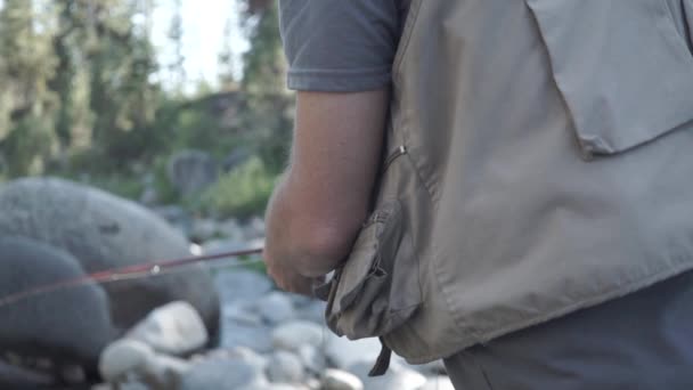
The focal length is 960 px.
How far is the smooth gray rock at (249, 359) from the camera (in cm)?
527.0
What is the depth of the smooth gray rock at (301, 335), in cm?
638.7
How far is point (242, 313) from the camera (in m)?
8.078
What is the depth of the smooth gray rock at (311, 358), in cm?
531.1
